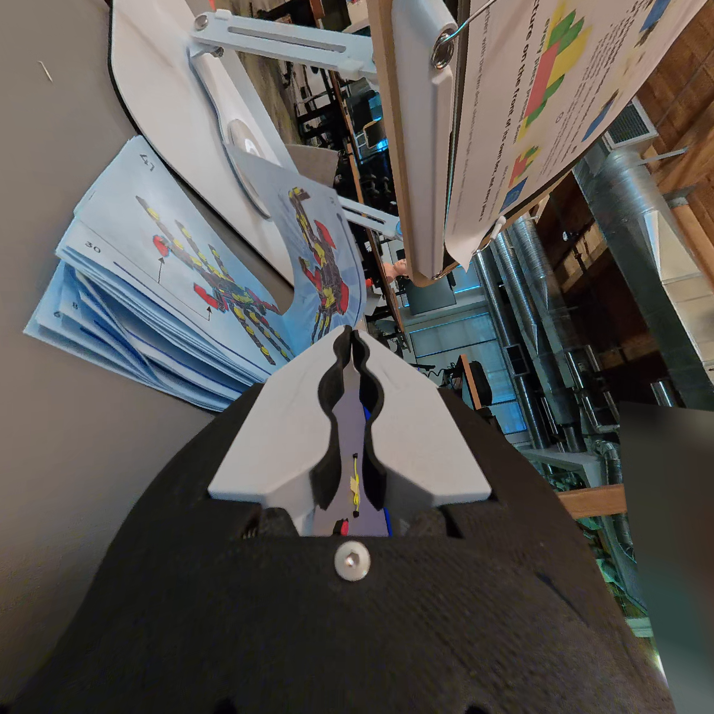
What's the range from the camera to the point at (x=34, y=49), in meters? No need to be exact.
0.11 m
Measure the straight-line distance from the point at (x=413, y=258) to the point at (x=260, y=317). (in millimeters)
162 mm
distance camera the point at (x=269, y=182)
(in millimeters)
177 mm
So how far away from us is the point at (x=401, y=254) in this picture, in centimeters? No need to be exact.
411 cm
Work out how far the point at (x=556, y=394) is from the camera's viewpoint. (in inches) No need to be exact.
193 in
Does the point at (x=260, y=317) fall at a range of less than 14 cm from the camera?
No
